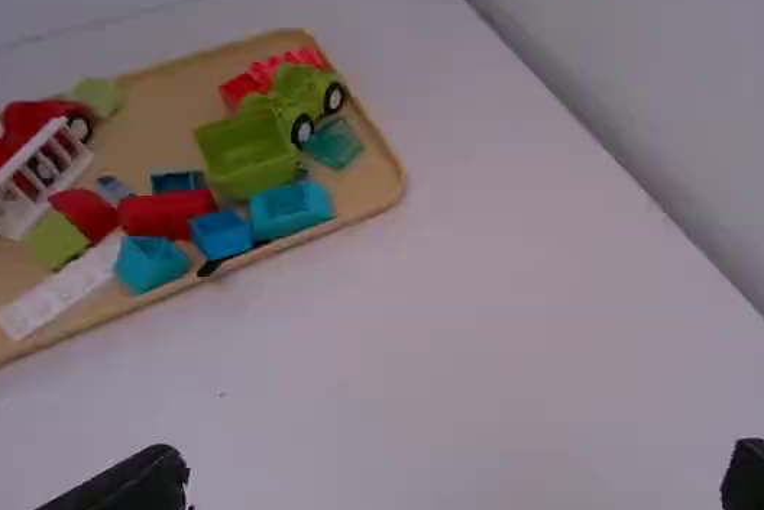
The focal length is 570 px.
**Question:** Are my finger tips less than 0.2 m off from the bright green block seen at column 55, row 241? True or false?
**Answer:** False.

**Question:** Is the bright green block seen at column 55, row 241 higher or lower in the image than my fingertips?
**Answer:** Higher.

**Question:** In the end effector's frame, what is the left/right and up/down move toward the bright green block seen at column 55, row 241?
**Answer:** 0.287 m to the left, then 0.086 m down.

